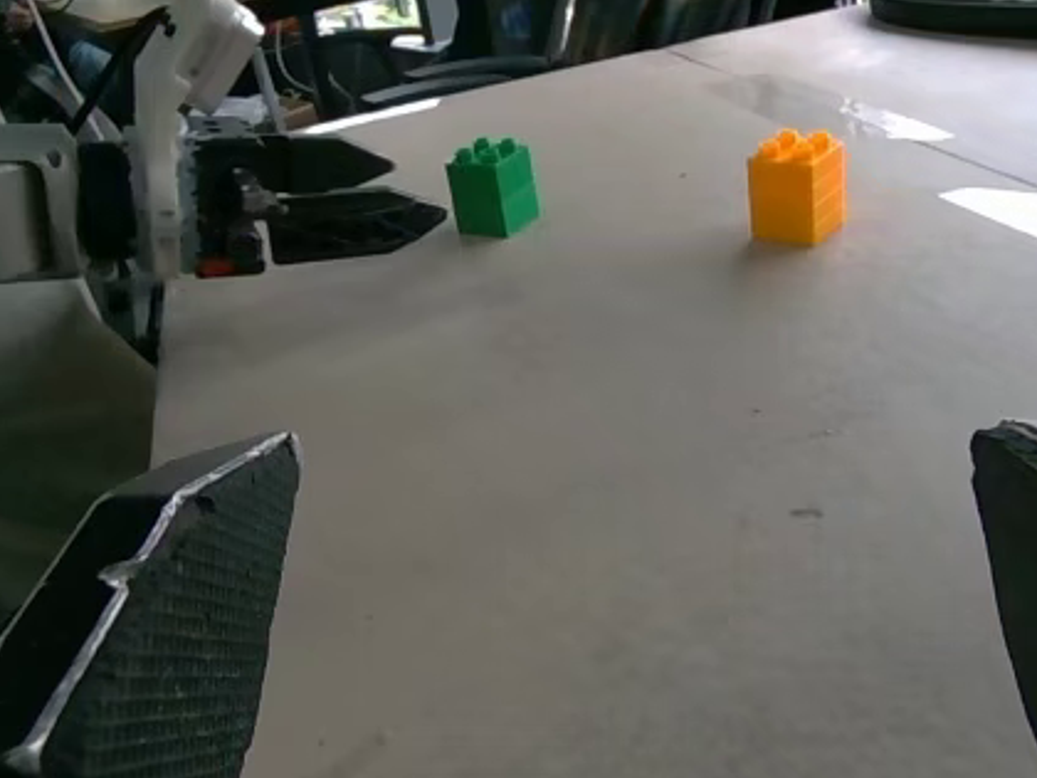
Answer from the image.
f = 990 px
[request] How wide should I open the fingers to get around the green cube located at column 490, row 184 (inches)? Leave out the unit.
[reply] 1.6
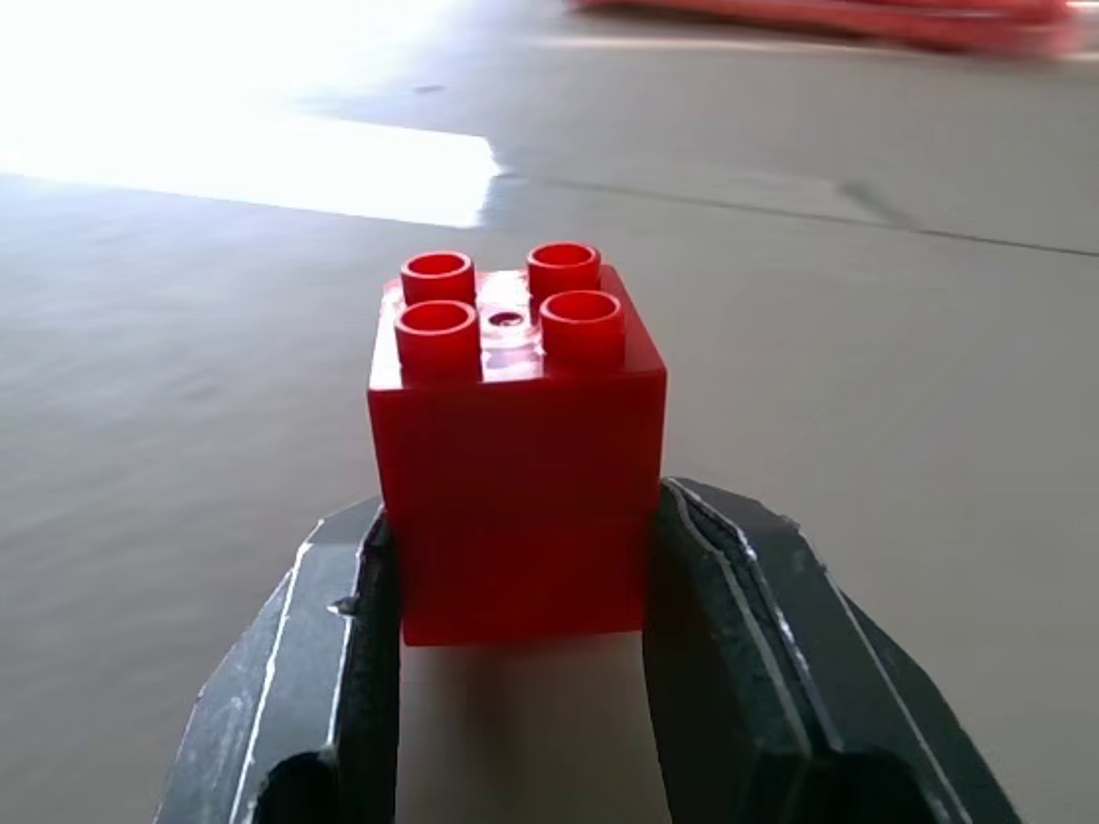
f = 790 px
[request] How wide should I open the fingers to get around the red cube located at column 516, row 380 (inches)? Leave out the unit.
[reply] 1.2
